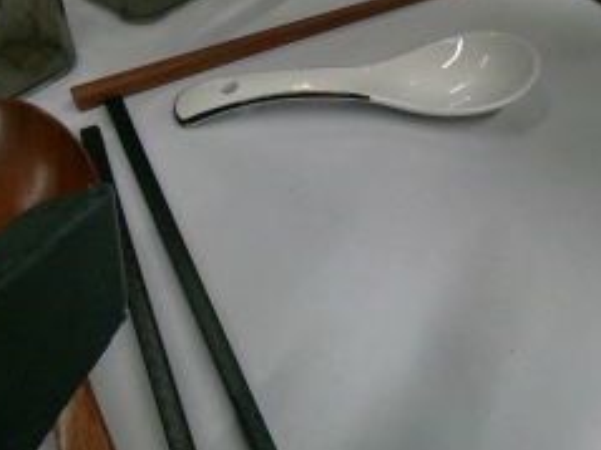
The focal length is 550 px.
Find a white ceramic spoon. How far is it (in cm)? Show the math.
Location: (458, 76)
Edge pixels: (178, 103), (535, 67)
Apparent size = sqrt((535 - 178)**2 + (103 - 67)**2) = 359 px
True size ~ 13.2 cm
Distance = focal length * true size / apparent size = 550 * 13.2 / 359 = 20.2 cm
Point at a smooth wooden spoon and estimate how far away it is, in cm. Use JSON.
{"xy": [11, 162], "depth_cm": 15.4}
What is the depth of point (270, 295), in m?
0.15
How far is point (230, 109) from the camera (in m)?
0.19
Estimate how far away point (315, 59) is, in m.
0.23
